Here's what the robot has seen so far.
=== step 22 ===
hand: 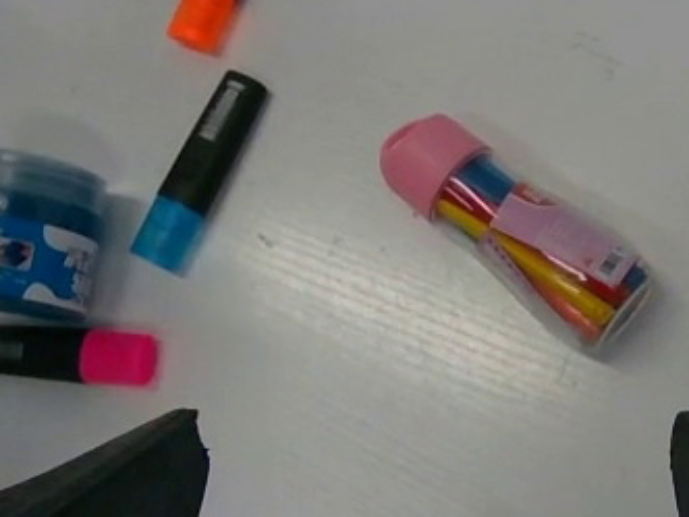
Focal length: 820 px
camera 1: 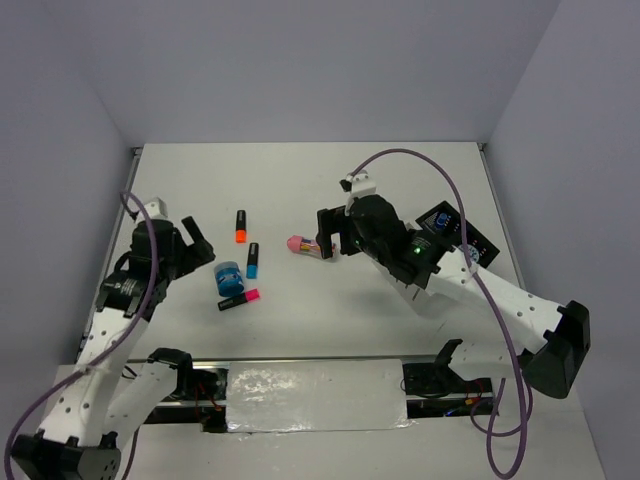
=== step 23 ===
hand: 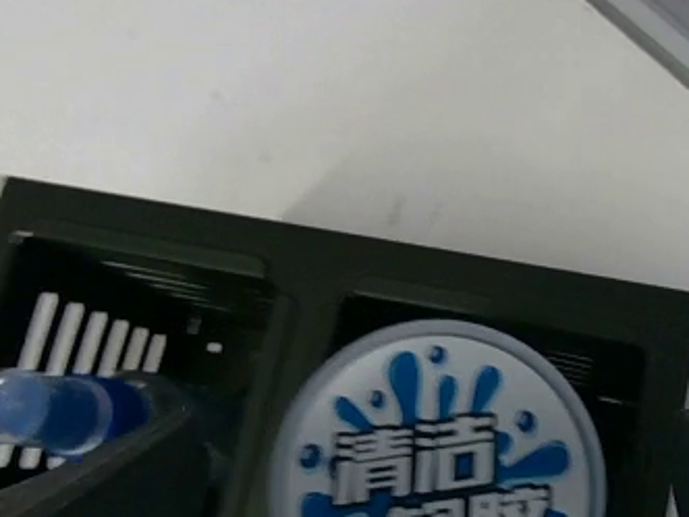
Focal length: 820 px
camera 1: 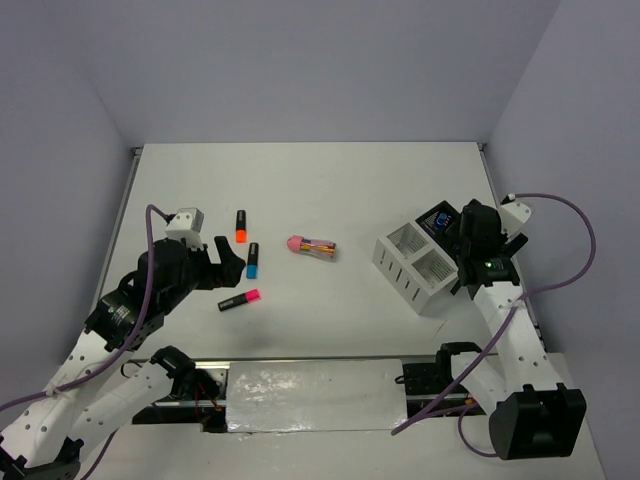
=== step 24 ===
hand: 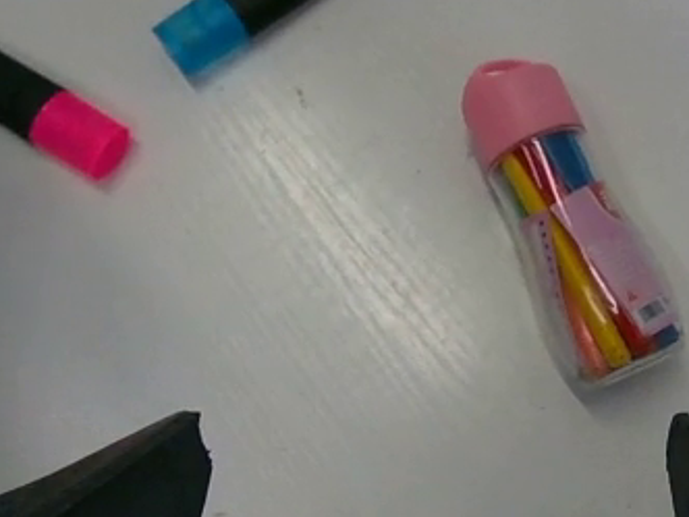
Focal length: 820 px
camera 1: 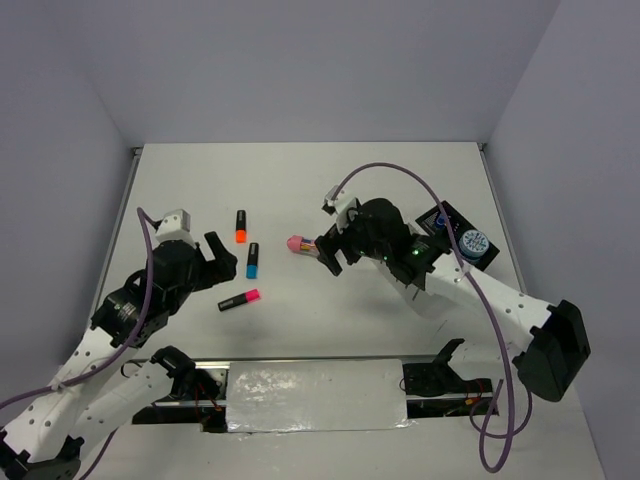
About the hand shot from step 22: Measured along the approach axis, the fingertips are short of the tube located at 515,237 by sixteen centimetres.
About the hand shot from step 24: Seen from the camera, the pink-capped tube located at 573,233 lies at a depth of twenty-nine centimetres.
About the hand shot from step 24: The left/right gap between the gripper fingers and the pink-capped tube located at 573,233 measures four centimetres right.
